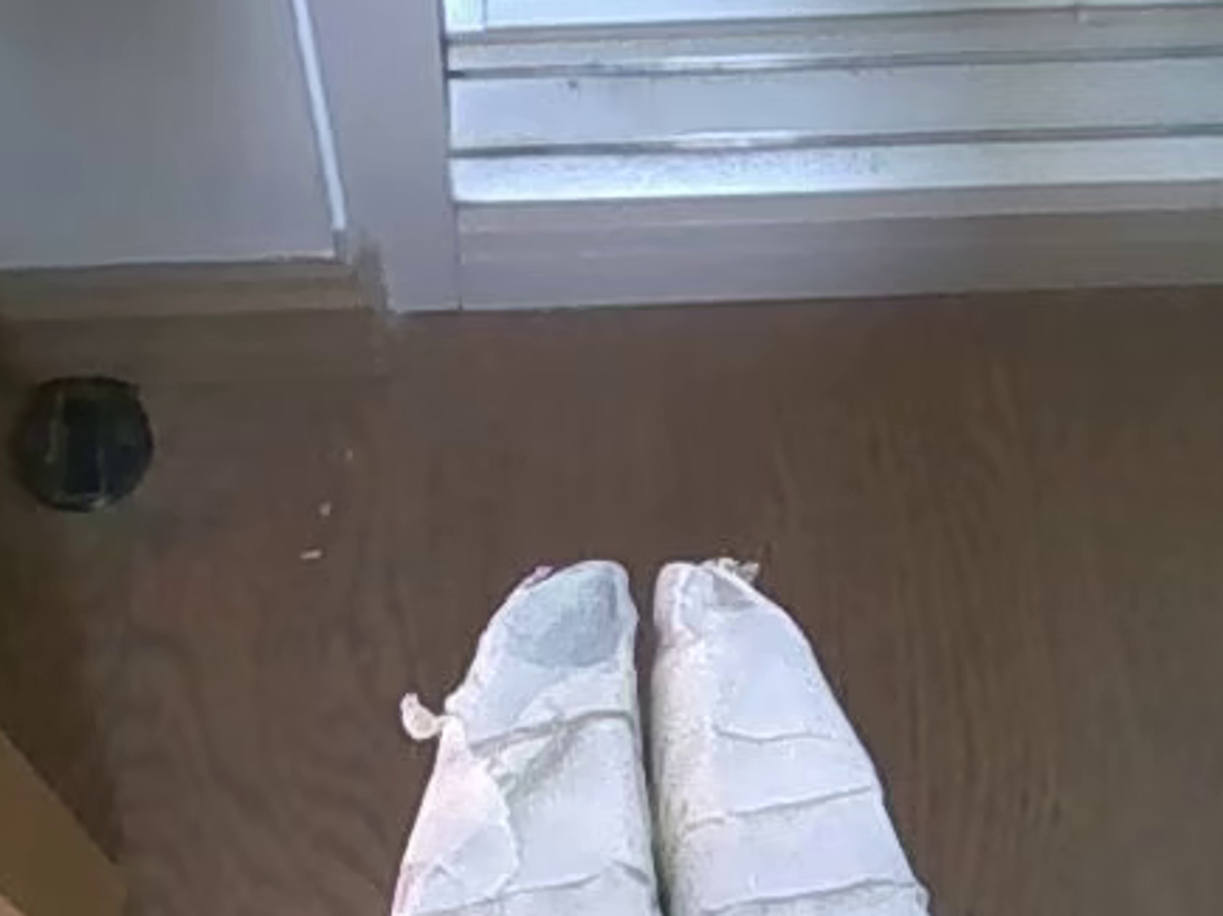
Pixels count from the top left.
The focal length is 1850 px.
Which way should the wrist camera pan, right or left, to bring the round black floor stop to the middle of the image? left
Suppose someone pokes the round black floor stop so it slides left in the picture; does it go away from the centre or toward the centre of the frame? away from the centre
